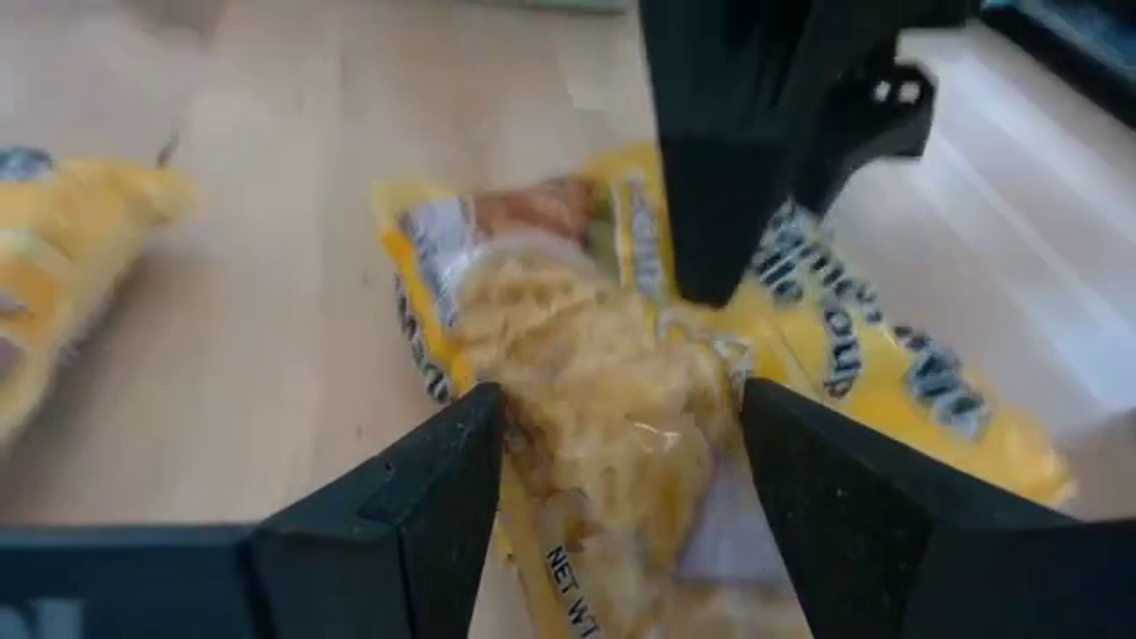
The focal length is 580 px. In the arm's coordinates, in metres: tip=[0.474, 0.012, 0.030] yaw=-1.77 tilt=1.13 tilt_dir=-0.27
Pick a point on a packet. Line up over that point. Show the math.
Packet: at (84, 206)
Going straight down, the gripper lands at: (622, 419)
Offset right in the image ≈ -0.119 m
Offset up in the image ≈ 0.044 m
Image right, in the arm's axes = (cos(yaw), sin(yaw)) = (cos(-1.77), sin(-1.77)) = (-0.198, -0.980)
Image up, in the arm's axes = (-sin(yaw), cos(yaw)) = (0.980, -0.198)
Move = offset right × image right + offset up × image up = -0.119 × (-0.198, -0.980) + 0.044 × (0.980, -0.198) = (0.067, 0.108) m
Goal = tip + move = (0.474, 0.012) + (0.067, 0.108) = (0.541, 0.120) m
Length of the move = √(0.067² + 0.108²) = 0.127 m
Already lined up (within 0.02 m)? 0.127 ≥ 0.02, so no
